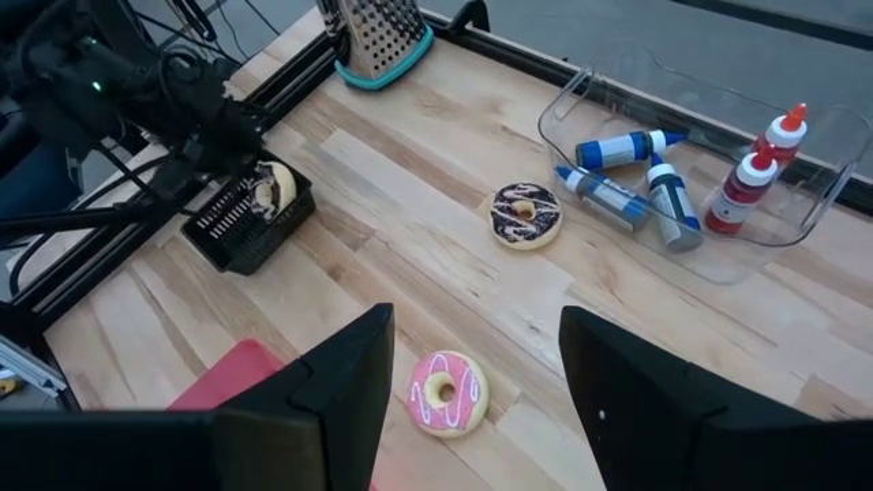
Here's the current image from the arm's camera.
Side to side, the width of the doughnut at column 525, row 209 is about 80 mm.
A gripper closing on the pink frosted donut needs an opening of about 77 mm.
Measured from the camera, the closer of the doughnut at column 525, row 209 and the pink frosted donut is the pink frosted donut.
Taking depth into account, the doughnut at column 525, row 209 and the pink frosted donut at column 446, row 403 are 231 mm apart.
